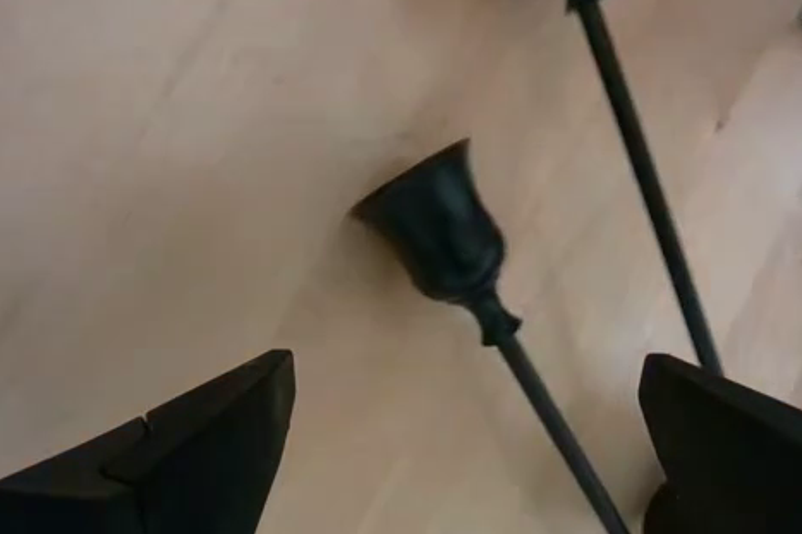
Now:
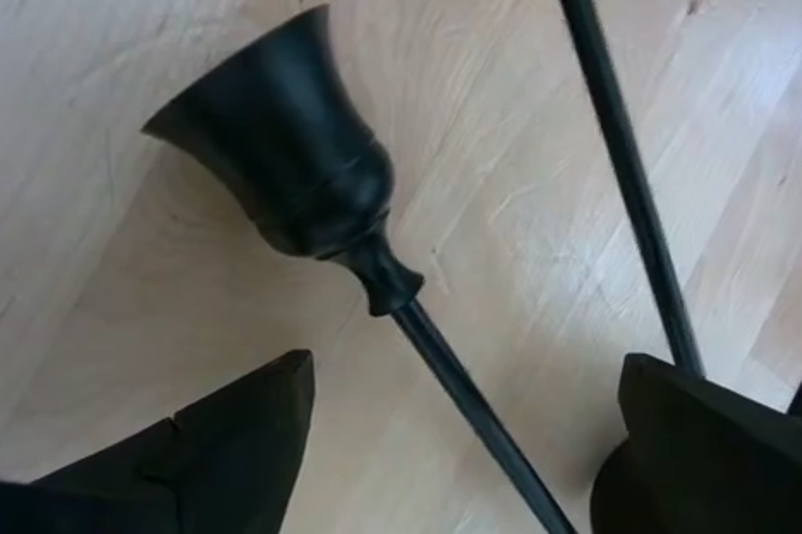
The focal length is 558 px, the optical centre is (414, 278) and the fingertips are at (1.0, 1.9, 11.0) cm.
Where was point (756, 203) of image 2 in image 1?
[781, 279]
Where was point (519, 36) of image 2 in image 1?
[586, 146]
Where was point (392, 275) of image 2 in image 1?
[500, 317]
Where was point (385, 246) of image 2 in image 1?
[496, 297]
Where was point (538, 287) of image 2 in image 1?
[599, 342]
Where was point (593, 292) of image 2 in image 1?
[643, 347]
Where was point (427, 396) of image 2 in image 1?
[511, 422]
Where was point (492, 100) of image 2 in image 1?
[565, 195]
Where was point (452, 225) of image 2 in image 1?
[534, 289]
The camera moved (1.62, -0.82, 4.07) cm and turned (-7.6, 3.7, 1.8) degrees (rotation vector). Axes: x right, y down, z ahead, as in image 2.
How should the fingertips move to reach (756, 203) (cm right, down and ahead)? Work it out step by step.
In image 1: (781, 279)
Lens distortion: small
Without the rotation = (781, 279) rotated by (7.6, -3.7, -1.8) degrees = (733, 195)
Parallax in x = 733 − 756 = -23 px
Pixels from centre = 733 − 414 = 319 px
Depth = (focal length × move right − pixels from centre × move ahead) ÷ parallax = (558 × 1.62 − 319 × 4.07) ÷ (-23) = (903.96 − 1298.33) ÷ (-23) = -394.37 ÷ (-23) = 17.1 cm
Right of the camera ≈ 10.6 cm
Down from the camera ≈ -2.3 cm
Offset = (right, down, depth) − fingertips = (10.6, -2.3, 17.1) − (1.0, 1.9, 11.0) = (9.6, -4.2, 6.1) cm
Between the fingers? no
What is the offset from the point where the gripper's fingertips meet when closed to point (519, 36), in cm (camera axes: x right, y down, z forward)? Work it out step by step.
In image 1: (586, 146)
Lens distortion: small
Without the rotation = (586, 146) rotated by (7.6, -3.7, -1.8) degrees = (548, 63)
Parallax in x = 548 − 519 = 29 px
Pixels from centre = 548 − 414 = 134 px
Depth = (focal length × move right − pixels from centre × move ahead) ÷ parallax = (558 × 1.62 − 134 × 4.07) ÷ 29 = (903.96 − 545.38) ÷ 29 = 358.58 ÷ 29 = 12.4 cm
Right of the camera = (x − centre x) × depth ÷ focal length = (519 − 414) × 12.4 ÷ 558 = 2.3 cm
Down from the camera = (y − centre y) × depth ÷ focal length = (36 − 278) × 12.4 ÷ 558 = -5.4 cm
Offset = (right, down, depth) − fingertips = (2.3, -5.4, 12.4) − (1.0, 1.9, 11.0) = (1.3, -7.3, 1.4) cm
Between the fingers? no
